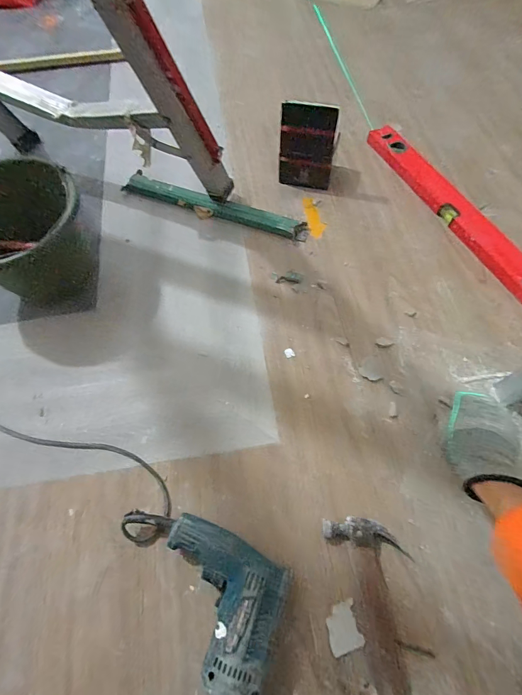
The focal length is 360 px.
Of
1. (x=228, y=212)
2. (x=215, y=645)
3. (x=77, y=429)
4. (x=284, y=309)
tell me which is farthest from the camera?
(x=228, y=212)

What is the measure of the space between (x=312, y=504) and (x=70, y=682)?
376 mm

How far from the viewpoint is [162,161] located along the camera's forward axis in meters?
0.805

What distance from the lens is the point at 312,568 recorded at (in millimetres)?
489

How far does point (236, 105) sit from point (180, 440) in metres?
0.893

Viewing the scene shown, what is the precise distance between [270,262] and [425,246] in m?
0.315

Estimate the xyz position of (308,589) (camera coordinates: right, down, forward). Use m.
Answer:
(0.063, 0.323, 0.480)

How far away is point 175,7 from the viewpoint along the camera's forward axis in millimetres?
1356

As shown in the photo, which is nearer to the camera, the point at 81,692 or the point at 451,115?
the point at 81,692

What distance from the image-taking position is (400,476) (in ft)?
1.779

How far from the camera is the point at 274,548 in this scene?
1.640 feet

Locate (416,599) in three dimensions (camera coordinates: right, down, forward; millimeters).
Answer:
(205, 333, 474)

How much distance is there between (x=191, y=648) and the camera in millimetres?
462

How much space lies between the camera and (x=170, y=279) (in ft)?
2.293

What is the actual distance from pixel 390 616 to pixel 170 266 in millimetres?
660

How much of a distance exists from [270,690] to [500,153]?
3.687ft

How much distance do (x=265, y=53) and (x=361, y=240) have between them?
0.771 m

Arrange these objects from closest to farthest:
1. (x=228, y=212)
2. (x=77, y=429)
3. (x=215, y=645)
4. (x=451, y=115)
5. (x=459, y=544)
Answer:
(x=215, y=645) < (x=459, y=544) < (x=77, y=429) < (x=228, y=212) < (x=451, y=115)

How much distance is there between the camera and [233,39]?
1131mm

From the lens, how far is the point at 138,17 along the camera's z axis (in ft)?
1.518

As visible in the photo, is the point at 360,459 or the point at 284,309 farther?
the point at 284,309

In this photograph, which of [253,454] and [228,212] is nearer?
[253,454]

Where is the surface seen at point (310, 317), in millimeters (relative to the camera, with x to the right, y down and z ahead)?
(92, -56, 661)
